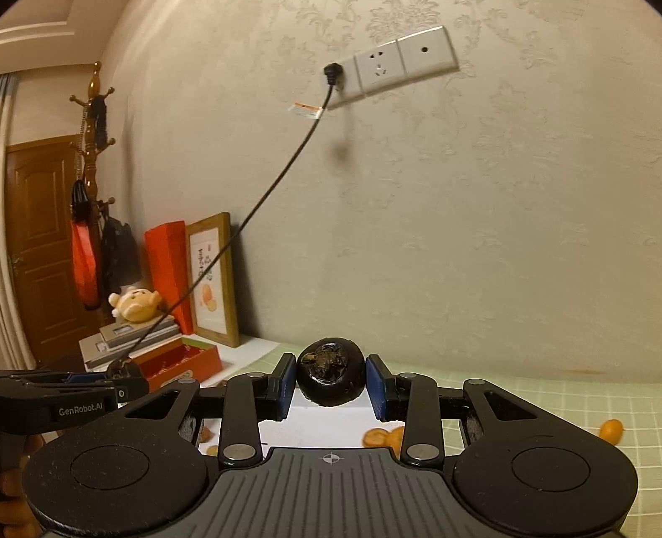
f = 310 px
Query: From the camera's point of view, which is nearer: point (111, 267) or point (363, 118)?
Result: point (363, 118)
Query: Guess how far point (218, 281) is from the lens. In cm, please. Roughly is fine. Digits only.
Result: 78
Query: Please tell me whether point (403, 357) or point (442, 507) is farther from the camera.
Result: point (403, 357)
